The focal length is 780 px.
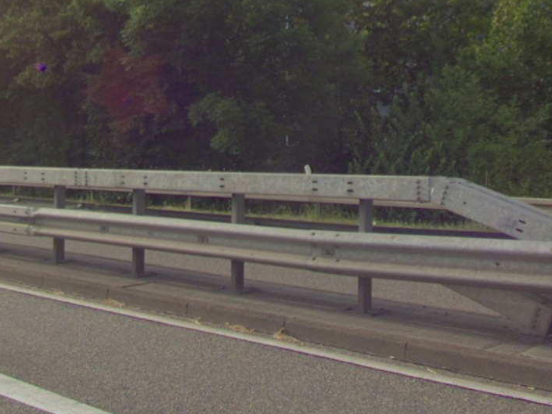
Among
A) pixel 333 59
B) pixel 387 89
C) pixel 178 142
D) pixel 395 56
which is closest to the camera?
pixel 333 59

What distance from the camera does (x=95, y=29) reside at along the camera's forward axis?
885 inches

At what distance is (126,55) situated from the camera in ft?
83.7

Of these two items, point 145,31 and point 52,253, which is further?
point 145,31

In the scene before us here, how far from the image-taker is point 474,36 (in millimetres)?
32207

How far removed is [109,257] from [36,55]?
20.1 metres

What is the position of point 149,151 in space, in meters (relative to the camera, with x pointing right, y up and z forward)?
(-4.09, 1.75, 24.96)

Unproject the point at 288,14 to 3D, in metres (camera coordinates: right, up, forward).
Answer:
(0.35, 5.30, 21.78)

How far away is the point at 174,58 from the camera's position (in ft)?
68.6

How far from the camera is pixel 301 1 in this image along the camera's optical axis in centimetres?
2099

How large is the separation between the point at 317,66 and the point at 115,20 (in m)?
6.83

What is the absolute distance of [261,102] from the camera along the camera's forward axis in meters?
22.4

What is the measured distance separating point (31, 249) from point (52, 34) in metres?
15.6

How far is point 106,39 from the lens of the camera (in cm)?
2291

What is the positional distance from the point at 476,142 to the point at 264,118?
222 inches

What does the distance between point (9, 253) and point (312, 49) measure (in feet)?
44.8

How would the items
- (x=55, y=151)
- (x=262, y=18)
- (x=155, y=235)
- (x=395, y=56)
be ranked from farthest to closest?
(x=395, y=56), (x=55, y=151), (x=262, y=18), (x=155, y=235)

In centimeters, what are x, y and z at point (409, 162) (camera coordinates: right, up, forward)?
(335, 113, 2007)

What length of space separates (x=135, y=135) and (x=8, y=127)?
9.28 m

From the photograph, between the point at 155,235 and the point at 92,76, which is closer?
the point at 155,235

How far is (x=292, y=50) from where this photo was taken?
70.0ft

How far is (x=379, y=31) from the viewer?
1256 inches
